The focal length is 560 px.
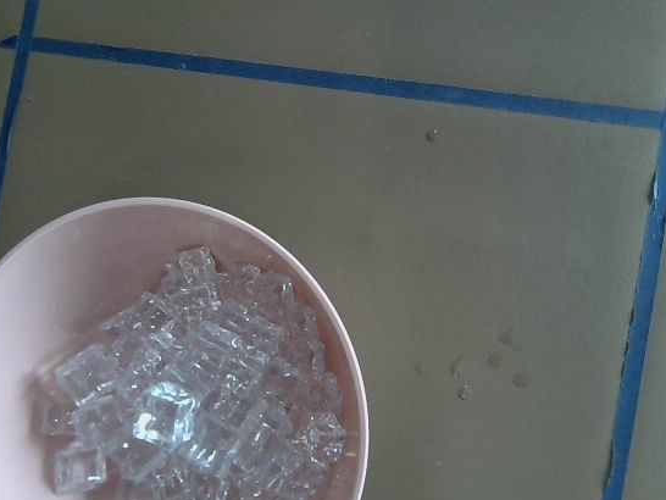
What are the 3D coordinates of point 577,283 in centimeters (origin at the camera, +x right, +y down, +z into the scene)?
(13.7, 1.9, 31.5)

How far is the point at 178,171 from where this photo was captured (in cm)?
35.3

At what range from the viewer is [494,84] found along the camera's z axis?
0.327 m

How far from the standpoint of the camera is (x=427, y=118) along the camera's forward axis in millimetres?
332

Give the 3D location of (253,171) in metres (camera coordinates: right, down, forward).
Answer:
(-0.049, -0.048, 0.346)

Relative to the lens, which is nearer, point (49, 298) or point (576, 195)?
point (49, 298)

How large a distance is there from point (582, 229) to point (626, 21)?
4.78 inches

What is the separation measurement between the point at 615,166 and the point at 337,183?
0.518 ft

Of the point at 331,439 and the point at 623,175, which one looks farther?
the point at 623,175

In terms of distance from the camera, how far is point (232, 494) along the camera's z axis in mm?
295

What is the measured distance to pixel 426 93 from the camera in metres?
0.333

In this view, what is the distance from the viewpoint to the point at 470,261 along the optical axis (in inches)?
12.78

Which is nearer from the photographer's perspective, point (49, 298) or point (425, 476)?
point (49, 298)

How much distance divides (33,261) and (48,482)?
12.5 cm

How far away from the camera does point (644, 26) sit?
317 mm

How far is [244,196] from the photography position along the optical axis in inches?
13.63

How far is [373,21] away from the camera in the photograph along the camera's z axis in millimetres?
340

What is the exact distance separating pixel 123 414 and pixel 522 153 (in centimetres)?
26.5

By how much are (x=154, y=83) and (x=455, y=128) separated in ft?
0.625

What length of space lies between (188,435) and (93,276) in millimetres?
99

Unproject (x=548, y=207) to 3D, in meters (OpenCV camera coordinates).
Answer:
(0.122, -0.024, 0.320)
